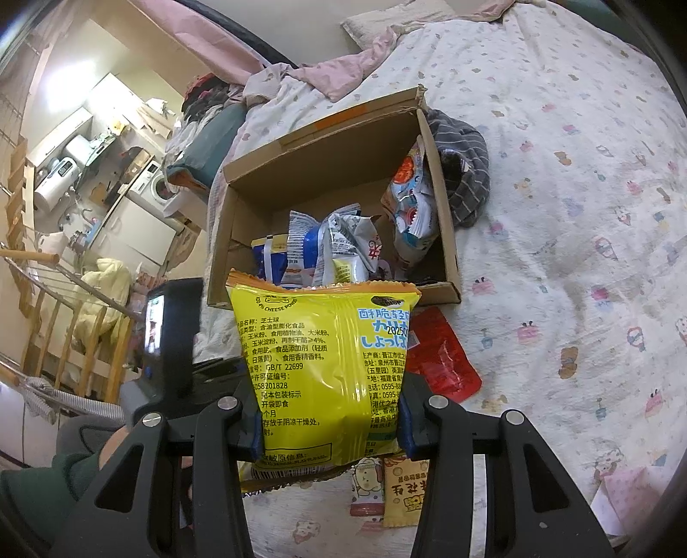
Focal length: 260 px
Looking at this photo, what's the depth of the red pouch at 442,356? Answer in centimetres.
approx. 22.0 cm
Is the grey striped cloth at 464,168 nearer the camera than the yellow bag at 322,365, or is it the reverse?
the yellow bag
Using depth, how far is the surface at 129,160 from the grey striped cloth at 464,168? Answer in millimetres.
approx. 3313 mm
